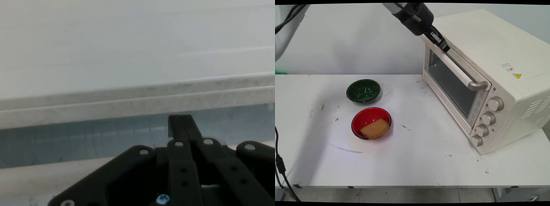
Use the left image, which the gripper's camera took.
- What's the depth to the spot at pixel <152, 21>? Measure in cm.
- Maybe 23.4cm.
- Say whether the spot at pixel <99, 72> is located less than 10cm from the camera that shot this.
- No
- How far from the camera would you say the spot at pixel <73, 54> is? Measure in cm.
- Depth: 22.0cm.
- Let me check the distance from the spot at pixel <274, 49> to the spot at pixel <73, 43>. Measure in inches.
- The distance is about 5.5in.
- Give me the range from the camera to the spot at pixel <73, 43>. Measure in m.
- Depth: 0.224m.
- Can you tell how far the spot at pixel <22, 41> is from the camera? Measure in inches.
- 8.7in or so.
